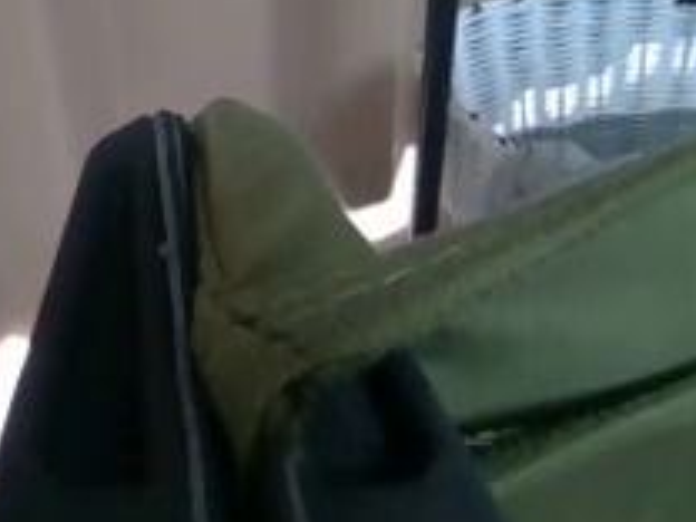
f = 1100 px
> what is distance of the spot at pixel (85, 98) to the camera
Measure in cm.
about 95.2 cm
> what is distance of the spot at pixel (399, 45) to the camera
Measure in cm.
about 120.3 cm
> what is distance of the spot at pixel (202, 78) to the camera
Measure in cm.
about 103.7 cm
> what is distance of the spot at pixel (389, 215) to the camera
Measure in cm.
about 137.1 cm
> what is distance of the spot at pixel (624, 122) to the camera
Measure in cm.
about 103.1 cm
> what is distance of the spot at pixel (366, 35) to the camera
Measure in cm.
about 115.5 cm
